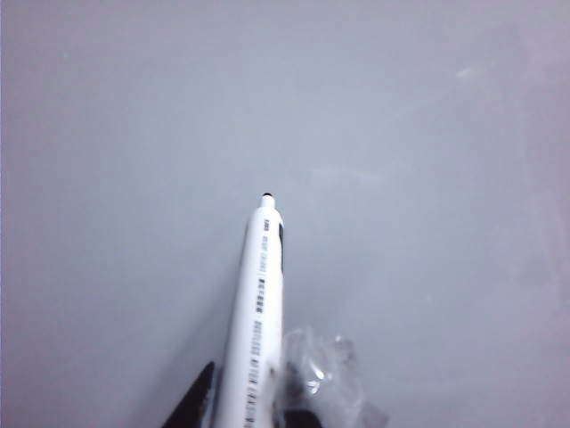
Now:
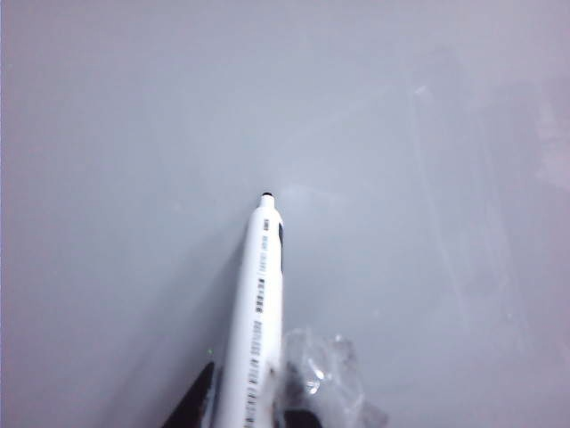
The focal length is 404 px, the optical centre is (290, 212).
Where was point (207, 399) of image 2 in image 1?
on the gripper
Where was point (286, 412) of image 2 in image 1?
on the gripper
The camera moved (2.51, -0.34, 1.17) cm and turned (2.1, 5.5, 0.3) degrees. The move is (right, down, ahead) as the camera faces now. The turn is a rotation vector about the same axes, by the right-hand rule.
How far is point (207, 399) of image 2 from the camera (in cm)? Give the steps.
Same point in image 1: it moves with the camera, so can't triangulate
Depth ≈ 8.6 cm
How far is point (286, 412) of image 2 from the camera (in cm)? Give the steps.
Same point in image 1: it moves with the camera, so can't triangulate
Depth ≈ 8.2 cm
